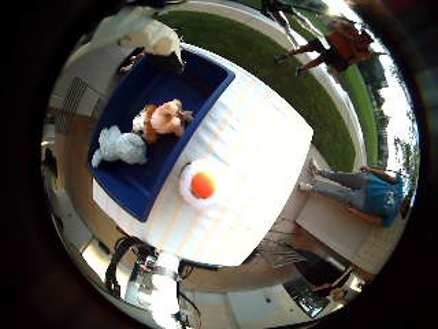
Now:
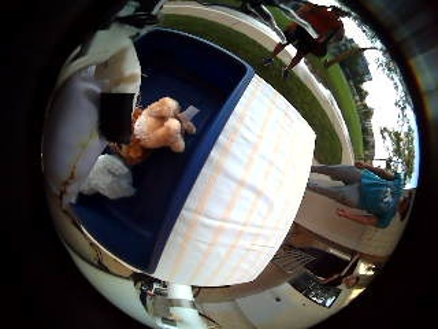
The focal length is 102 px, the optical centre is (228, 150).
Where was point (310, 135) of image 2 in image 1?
[304, 130]
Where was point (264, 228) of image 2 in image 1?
[249, 211]
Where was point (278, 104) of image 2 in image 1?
[270, 101]
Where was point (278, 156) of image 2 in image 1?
[265, 146]
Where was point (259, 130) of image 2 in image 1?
[247, 122]
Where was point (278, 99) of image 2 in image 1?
[271, 96]
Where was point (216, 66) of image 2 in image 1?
[209, 71]
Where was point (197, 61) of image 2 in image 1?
[196, 67]
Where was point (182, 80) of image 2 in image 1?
[186, 82]
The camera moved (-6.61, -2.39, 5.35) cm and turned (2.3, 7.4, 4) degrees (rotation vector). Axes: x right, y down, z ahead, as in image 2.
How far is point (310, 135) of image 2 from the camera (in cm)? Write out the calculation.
Match in image 1: (304, 130)
Lens distortion: too large to triangulate
Depth ≈ 34.6 cm
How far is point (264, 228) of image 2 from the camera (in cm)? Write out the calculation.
Match in image 1: (249, 211)
Lens distortion: too large to triangulate
Depth ≈ 24.9 cm
